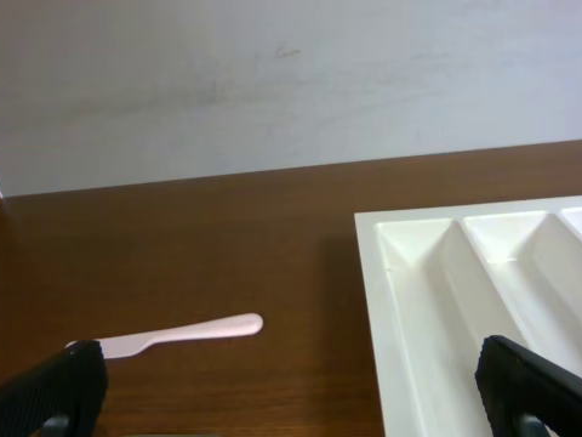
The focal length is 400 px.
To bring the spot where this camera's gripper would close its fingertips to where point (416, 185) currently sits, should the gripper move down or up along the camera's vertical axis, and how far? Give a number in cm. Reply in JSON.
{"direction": "up", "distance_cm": 7.8}

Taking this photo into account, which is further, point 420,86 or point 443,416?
point 420,86

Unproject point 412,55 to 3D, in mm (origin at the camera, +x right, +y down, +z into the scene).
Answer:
(164, -220, 527)

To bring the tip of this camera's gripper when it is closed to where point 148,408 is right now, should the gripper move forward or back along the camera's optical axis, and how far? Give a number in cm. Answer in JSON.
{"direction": "forward", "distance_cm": 18.1}

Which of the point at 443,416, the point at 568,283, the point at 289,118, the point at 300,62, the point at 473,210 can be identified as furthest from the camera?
the point at 289,118

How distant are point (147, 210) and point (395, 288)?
0.36 m

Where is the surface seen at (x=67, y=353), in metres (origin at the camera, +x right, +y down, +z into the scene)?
(-0.047, 0.028, 0.083)

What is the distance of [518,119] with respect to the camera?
56.5 centimetres

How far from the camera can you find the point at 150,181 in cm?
62.6

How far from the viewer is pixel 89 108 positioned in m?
0.57

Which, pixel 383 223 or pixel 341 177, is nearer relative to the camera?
pixel 383 223

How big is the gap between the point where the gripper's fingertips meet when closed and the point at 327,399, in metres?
0.19

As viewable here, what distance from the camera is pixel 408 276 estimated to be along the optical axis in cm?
36.3

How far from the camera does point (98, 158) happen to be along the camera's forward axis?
2.001ft

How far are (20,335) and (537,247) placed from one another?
1.556 feet

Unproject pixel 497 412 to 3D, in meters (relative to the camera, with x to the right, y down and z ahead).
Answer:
(0.046, 0.043, 0.087)

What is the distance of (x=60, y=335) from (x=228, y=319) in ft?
0.50

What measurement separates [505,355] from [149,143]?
59.2 cm

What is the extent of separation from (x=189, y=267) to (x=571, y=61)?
1.855 ft

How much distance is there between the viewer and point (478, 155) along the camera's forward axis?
0.57 meters

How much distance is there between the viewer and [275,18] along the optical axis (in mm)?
511

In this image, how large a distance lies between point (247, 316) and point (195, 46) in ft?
1.24

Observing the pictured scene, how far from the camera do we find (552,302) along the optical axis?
310 mm

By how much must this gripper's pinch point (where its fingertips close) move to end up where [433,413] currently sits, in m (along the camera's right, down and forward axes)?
(0.091, 0.090, 0.153)

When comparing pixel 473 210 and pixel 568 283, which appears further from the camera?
pixel 473 210

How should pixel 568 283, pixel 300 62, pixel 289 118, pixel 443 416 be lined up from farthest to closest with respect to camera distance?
pixel 289 118 > pixel 300 62 > pixel 568 283 > pixel 443 416

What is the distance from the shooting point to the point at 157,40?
528 mm
